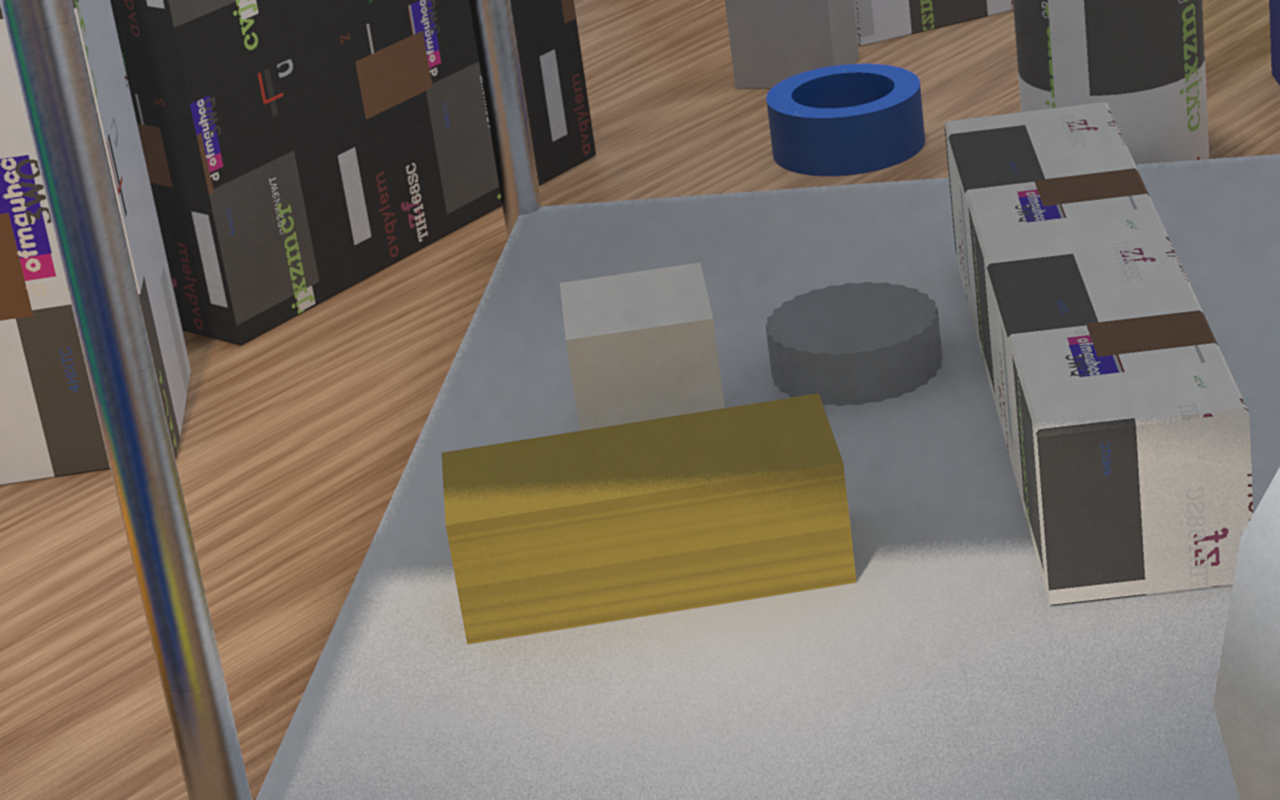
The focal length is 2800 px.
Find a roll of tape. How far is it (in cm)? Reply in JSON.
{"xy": [846, 120], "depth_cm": 84.1}
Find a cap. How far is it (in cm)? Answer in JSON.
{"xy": [854, 343], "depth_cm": 66.8}
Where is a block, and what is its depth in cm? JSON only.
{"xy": [647, 518], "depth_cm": 58.1}
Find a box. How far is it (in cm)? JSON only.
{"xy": [1097, 359], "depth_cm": 58.2}
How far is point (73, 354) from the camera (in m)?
0.714
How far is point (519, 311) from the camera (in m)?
0.747
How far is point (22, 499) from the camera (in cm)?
71.9
